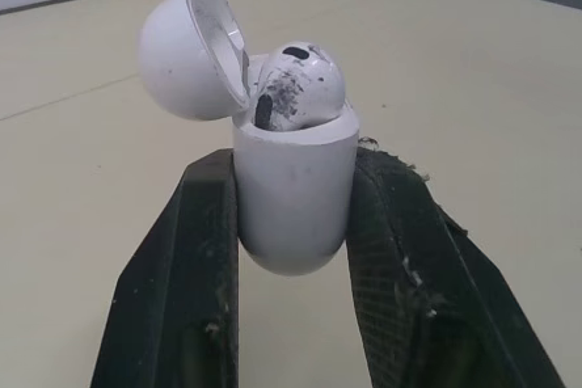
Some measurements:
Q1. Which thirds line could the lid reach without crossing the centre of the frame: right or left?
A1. left

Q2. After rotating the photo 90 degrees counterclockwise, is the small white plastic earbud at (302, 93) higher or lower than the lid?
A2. higher

